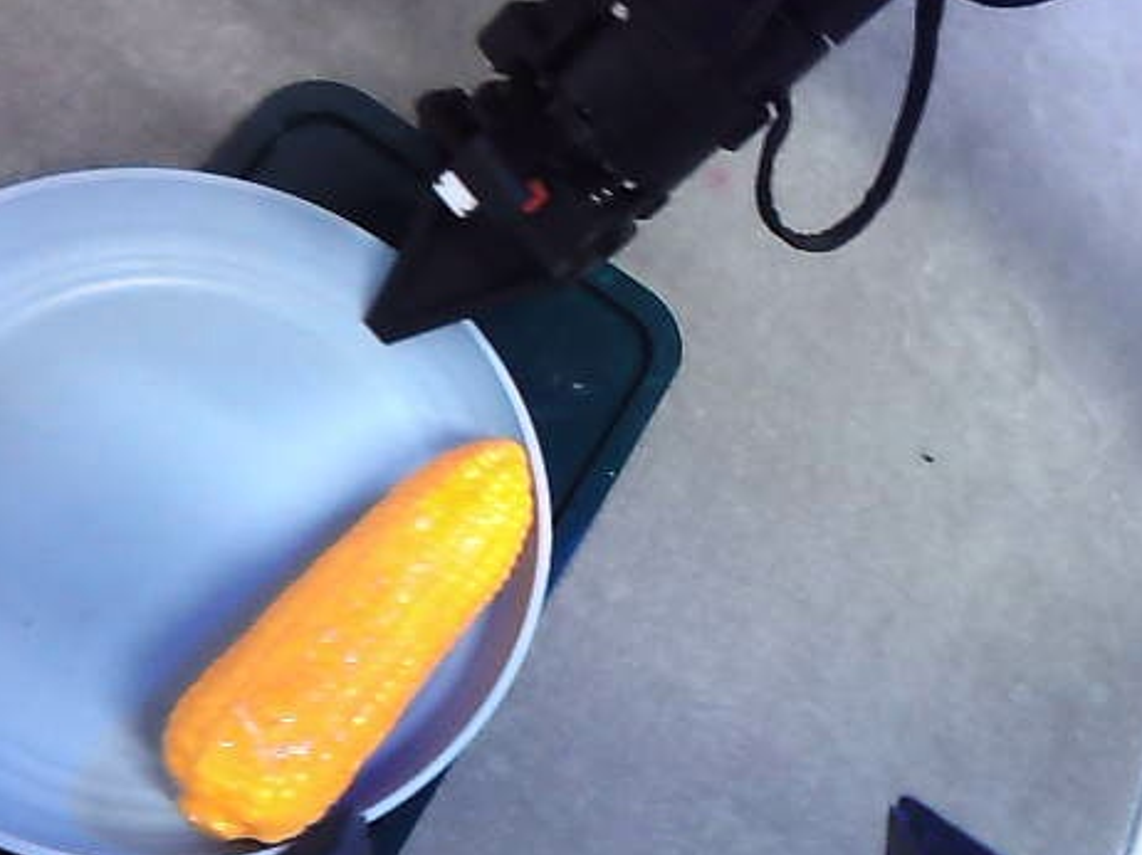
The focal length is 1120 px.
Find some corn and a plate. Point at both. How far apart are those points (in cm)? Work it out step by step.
Corn: at (354, 641), depth ≈ 29.9 cm
Plate: at (45, 438), depth ≈ 32.5 cm
Offset across the image ≈ 11.1 cm
Depth offset = 32.5 - 29.9 = 2.6 cm
Straight-line distance = √(offset across the image² + depth offset²) = √(11.1² + 2.6²) = 11.4 cm
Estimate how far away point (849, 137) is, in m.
0.462
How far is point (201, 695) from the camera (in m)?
0.290
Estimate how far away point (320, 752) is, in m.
0.289
